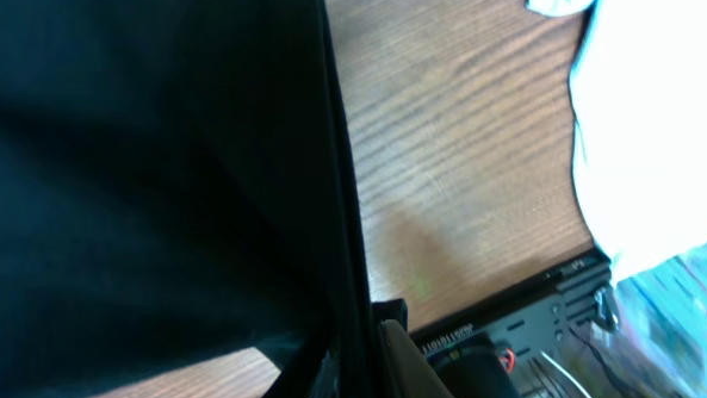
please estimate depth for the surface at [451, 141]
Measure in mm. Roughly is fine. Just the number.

248

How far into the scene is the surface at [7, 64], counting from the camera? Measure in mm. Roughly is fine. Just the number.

175

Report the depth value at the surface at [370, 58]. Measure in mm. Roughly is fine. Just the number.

211

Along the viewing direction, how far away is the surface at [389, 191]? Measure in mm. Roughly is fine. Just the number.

257

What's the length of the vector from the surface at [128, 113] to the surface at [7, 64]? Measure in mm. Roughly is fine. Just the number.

50

